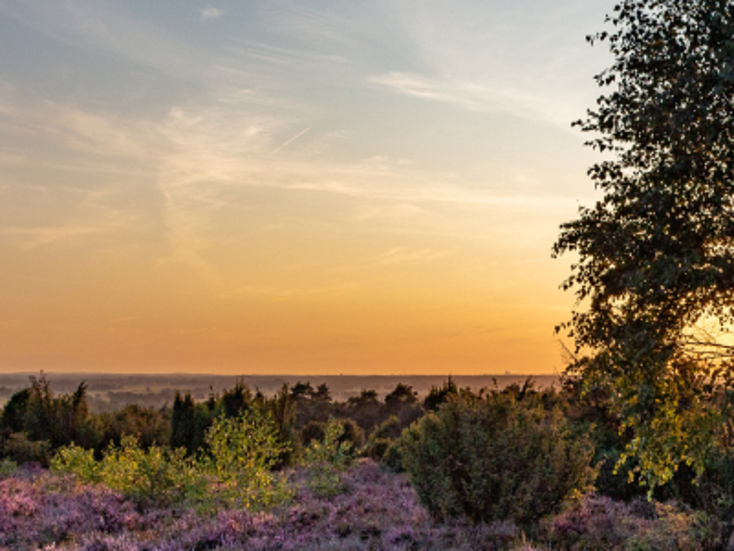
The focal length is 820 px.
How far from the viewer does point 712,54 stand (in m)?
10.4

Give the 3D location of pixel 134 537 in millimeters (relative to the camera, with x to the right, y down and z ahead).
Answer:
(-3932, 4655, 15521)

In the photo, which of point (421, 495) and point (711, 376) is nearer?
point (711, 376)

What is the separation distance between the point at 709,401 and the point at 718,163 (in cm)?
363

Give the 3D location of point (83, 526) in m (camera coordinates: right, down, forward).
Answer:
(-5.34, 4.94, 17.39)

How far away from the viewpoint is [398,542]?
583 inches

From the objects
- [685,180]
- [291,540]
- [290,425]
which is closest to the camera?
[685,180]

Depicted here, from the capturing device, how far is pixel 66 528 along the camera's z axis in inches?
671

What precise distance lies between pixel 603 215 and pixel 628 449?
142 inches

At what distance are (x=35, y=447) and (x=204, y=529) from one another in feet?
73.6

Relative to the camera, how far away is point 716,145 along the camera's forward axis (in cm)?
1068

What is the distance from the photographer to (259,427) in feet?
70.8

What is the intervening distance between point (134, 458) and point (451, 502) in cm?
893

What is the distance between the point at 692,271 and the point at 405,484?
16295 millimetres

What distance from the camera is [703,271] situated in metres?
10.5

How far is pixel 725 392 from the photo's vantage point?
11.4 metres

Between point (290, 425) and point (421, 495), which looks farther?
point (290, 425)

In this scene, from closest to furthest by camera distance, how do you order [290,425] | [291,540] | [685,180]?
[685,180] → [291,540] → [290,425]

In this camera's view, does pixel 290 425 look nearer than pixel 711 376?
No

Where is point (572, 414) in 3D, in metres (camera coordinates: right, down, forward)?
(5.48, 3.70, 21.02)

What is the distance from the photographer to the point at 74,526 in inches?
685

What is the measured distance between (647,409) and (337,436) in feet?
64.9

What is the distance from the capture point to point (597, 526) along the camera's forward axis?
15693mm
